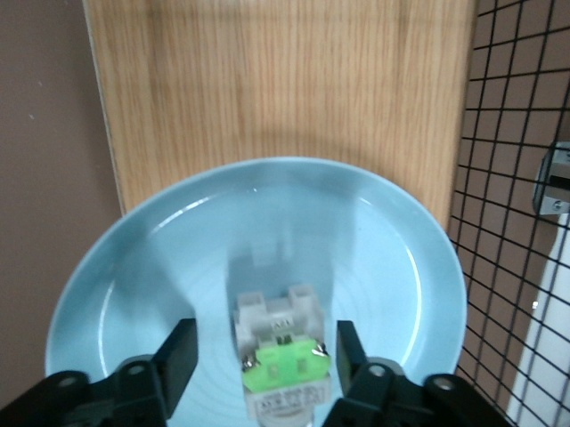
[request] If I drew a straight line from the button seen at (280, 357) to the spot at (356, 135), how long would it be? [centimeters]
[reply] About 10.0 centimetres, straight-line.
[request] How do the plate seen at (401, 267) and the button seen at (280, 357) compare, which is closer to the camera?
[reply] That would be the button.
[request] How far away from the viewer does the spot at (235, 410) sit? [centimeters]
[reply] Looks like 18.1 centimetres.
[request] Please determine how far apart the spot at (188, 366) and the plate seen at (401, 267) are. [centimeters]
[reply] Estimated: 10.8 centimetres.
[request] From this vantage point, how far off is the spot at (217, 244)? [centimeters]
[reply] I'd estimate 14.6 centimetres.
[request] Estimate how far the spot at (217, 244) lies from the spot at (235, 410) in the physical scene. [centimeters]
[reply] Looks like 9.7 centimetres.
[request] I'd like the distance from the camera to the spot at (188, 366). [centimeters]
[reply] Around 14.7 centimetres.
[request] Depth estimate for the spot at (166, 129), please. [centimeters]
[reply] It's 13.3 centimetres away.
